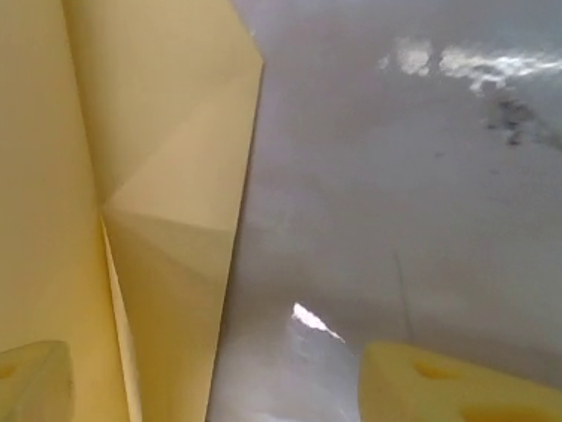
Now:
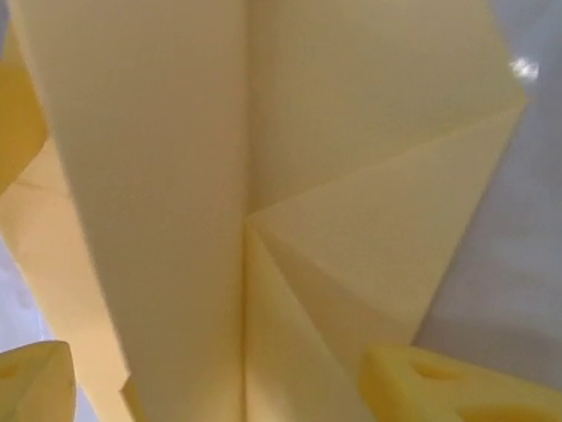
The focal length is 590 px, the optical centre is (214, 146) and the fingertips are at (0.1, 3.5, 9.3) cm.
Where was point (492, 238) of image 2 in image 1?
[263, 189]
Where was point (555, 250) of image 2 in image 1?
[306, 192]
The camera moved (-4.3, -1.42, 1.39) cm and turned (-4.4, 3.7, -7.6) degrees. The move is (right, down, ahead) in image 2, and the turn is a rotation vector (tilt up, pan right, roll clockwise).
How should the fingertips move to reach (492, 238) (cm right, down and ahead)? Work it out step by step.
Match in image 1: (263, 189)
Lens distortion: small
Corrected for the turn = (263, 189) rotated by (4.4, -3.7, 7.6) degrees = (222, 147)
Disparity in x = 222 - 492 = -270 px
Pixels from centre = 222 - 214 = 8 px
Depth = (focal length · move right - pixels from centre · move ahead) / disparity = (590 · (-4.3) - 8 · 1.39) / (-270) = (-2537 - 11.12) / (-270) = -2548.12 / (-270) = 9.4 cm
Right of the camera = (x - centre x) · depth / focal length = (492 - 214) · 9.4 / 590 = 4.4 cm
Down from the camera = (y - centre y) · depth / focal length = (238 - 146) · 9.4 / 590 = 1.5 cm
Offset = (right, down, depth) - fingertips = (4.4, 1.5, 9.4) - (0.1, 3.5, 9.3) = (4.3, -2.0, 0.1) cm
Between the fingers? maybe
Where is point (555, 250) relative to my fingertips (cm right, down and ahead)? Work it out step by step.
Match in image 1: (306, 192)
Lens distortion: small
Corrected for the turn = (306, 192) rotated by (4.4, -3.7, 7.6) degrees = (263, 156)
Disparity in x = 263 - 555 = -292 px
Pixels from centre = 263 - 214 = 49 px
Depth = (focal length · move right - pixels from centre · move ahead) / disparity = (590 · (-4.3) - 49 · 1.39) / (-292) = (-2537 - 68.11) / (-292) = -2605.11 / (-292) = 8.9 cm
Right of the camera = (x - centre x) · depth / focal length = (555 - 214) · 8.9 / 590 = 5.1 cm
Down from the camera = (y - centre y) · depth / focal length = (250 - 146) · 8.9 / 590 = 1.6 cm
Offset = (right, down, depth) - fingertips = (5.1, 1.6, 8.9) - (0.1, 3.5, 9.3) = (5.0, -1.9, -0.4) cm
Between the fingers? no
